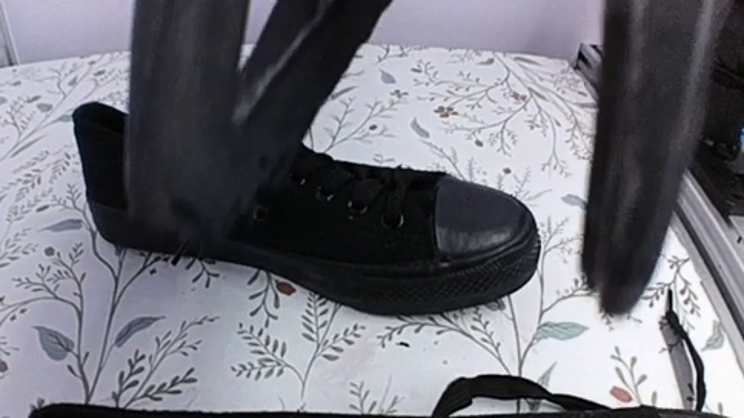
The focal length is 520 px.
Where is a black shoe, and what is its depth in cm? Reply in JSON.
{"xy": [385, 240], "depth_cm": 22.8}
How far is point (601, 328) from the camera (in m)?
0.240
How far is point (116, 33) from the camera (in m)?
0.546
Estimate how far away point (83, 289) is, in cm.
25.5
